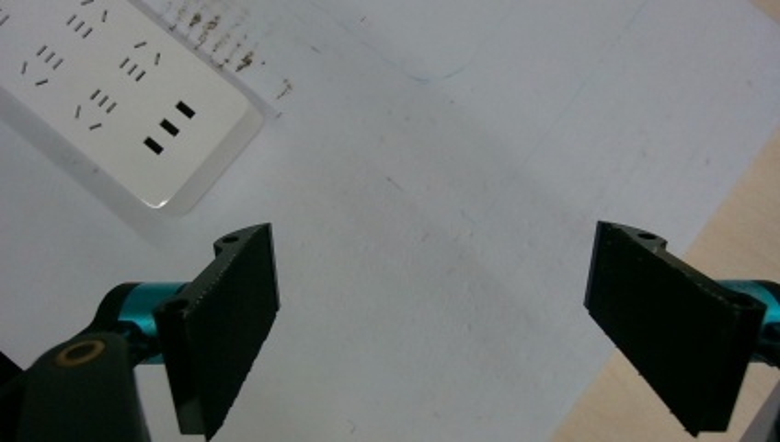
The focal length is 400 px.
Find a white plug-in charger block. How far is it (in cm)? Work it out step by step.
Position in the image: (131, 98)
Opposite edges: (74, 146), (157, 24)
Size in pixels = √((157 - 74)² + (146 - 24)²) = 148 px
Actual size ≈ 8.8 cm
Depth = focal length · actual size / size in pixels = 400 · 8.8 / 148 = 23.8 cm
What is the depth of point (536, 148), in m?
0.27
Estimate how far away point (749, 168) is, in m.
0.28
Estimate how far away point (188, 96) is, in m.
0.24
